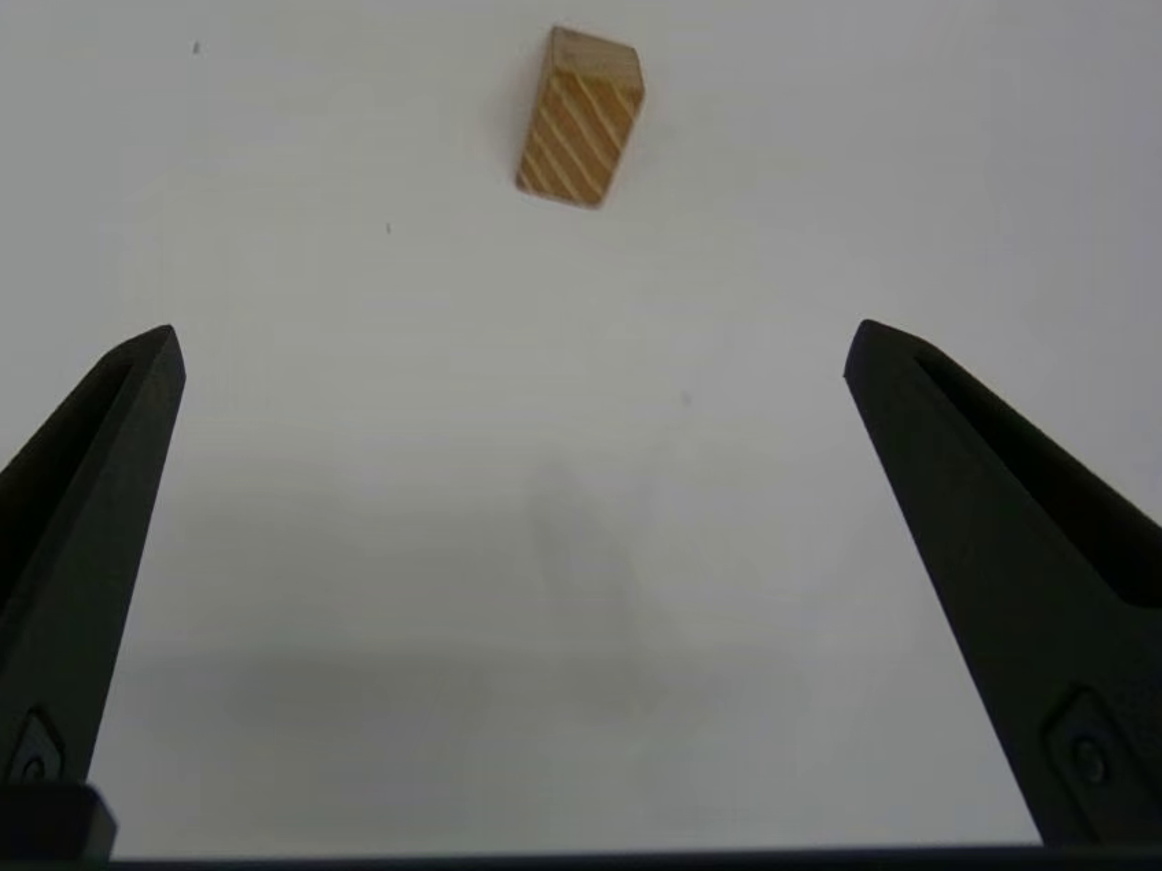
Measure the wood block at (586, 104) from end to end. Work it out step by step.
Actual size ≈ 4.4 cm
Endpoints: (562, 201), (603, 38)
Size in the image = √((603 - 562)² + (201 - 38)²) = 168 px
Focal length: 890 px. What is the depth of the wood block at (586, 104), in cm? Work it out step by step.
Distance = focal length · actual size / size in the image = 890 · 4.4 / 168 = 23.3 cm
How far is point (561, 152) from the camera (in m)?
0.232
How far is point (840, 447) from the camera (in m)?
0.248
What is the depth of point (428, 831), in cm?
23.0
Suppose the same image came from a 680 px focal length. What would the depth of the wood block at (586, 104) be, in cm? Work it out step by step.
Distance = focal length · actual size / size in the image = 680 · 4.4 / 168 = 17.8 cm
